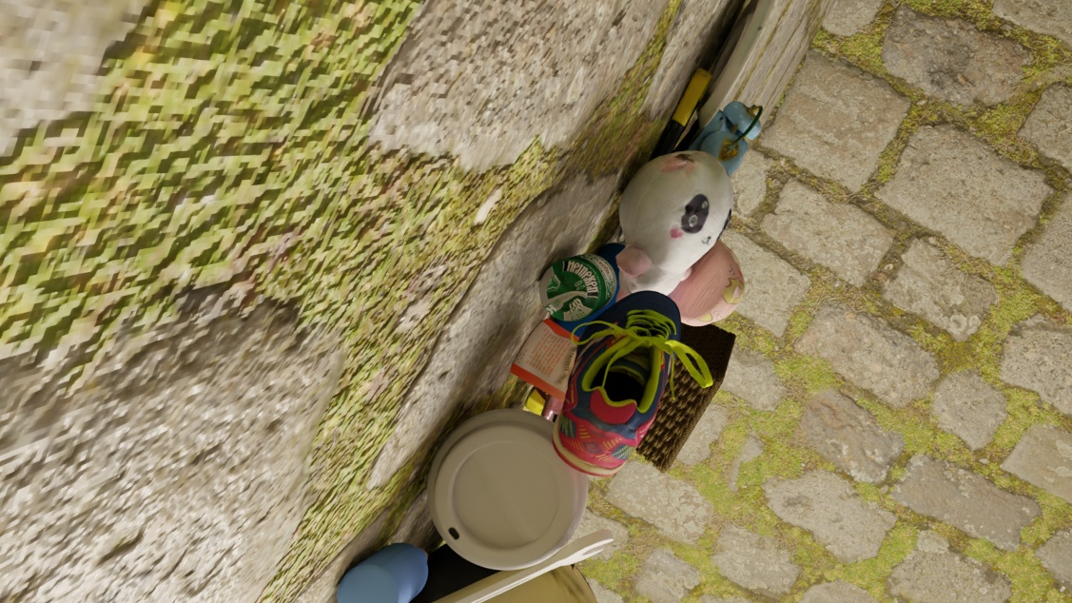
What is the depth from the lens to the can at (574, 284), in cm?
75.4
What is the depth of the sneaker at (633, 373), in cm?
74.2
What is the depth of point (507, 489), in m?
0.734
